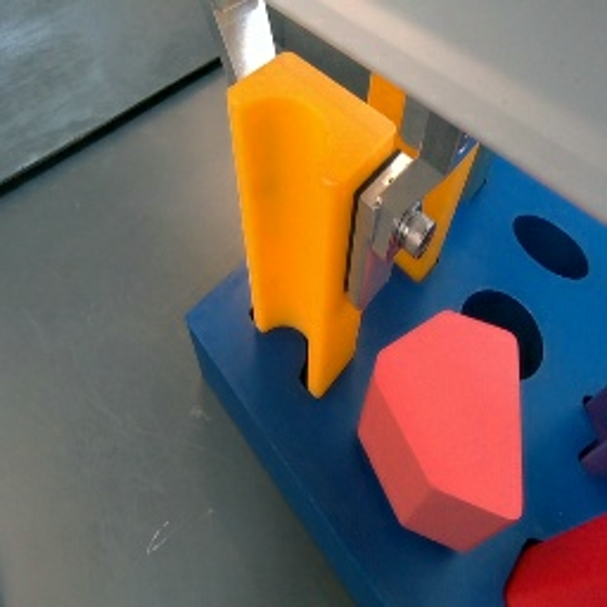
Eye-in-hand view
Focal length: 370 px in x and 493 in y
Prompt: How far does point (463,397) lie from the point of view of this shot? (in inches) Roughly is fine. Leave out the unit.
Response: 5

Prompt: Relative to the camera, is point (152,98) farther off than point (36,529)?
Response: Yep

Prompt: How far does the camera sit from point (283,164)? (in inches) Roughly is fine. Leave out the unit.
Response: 5

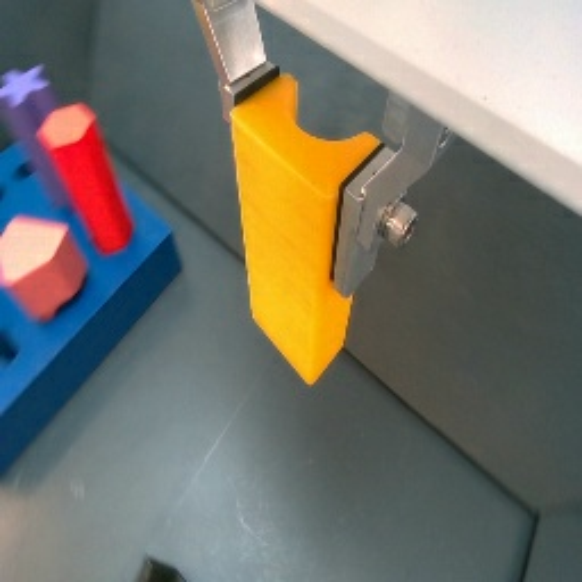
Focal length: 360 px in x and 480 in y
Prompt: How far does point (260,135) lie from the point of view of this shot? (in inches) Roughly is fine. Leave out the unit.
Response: 5

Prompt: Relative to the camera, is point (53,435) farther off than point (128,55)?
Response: Nope

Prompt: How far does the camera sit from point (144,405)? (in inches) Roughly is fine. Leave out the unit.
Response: 13

